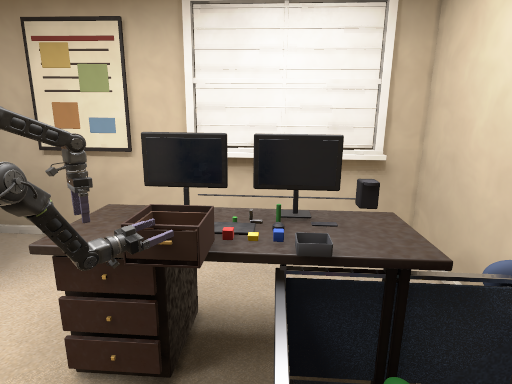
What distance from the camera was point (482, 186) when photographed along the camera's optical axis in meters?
2.249

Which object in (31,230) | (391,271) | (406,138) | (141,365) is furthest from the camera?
(31,230)

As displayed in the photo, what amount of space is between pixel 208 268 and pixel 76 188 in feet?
6.342

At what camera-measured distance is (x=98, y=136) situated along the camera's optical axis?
331.1 centimetres

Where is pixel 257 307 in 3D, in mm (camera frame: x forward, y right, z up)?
(2285, 11, -835)

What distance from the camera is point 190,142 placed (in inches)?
70.63

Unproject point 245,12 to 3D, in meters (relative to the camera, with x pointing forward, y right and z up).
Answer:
(2.961, -0.098, 1.682)

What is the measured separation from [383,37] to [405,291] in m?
2.500

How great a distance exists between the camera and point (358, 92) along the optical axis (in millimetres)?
3057

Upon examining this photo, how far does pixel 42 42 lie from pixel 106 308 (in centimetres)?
295.3

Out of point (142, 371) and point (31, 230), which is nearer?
point (142, 371)

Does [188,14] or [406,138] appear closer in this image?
[188,14]

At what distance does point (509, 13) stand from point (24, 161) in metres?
4.510

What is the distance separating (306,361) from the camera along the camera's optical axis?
1.587 meters

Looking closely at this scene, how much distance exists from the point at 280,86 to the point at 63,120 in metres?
2.272

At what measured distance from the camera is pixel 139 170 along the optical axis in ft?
11.260

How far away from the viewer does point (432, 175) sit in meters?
2.971

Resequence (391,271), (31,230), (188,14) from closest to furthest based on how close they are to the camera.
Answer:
1. (391,271)
2. (188,14)
3. (31,230)

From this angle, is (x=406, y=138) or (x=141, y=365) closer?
(x=141, y=365)

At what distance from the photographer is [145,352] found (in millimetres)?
1554

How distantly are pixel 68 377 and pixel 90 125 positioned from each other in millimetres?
2443

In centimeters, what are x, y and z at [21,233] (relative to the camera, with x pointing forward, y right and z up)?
(365.0, -270.9, -47.9)

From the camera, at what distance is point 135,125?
332.3 cm
